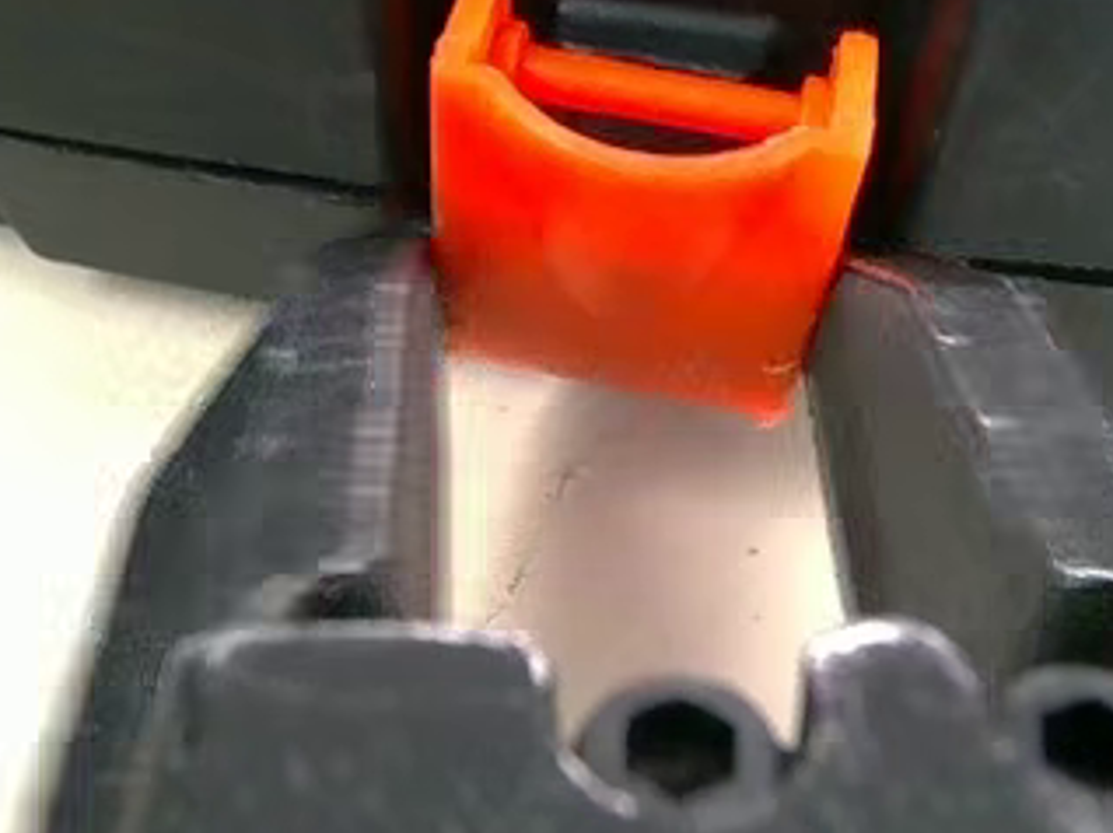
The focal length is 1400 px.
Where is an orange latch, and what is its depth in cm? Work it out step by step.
Pixel: (645, 222)
Endpoints: (432, 157), (848, 232)
Size in the image = sqrt((848 - 432)**2 + (232 - 157)**2) = 423 px
Actual size ~ 2.8 cm
Depth = focal length * actual size / size in the image = 1400 * 2.8 / 423 = 9.3 cm
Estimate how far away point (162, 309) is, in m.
0.143
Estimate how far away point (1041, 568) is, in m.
0.064
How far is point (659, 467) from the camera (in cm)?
13.1
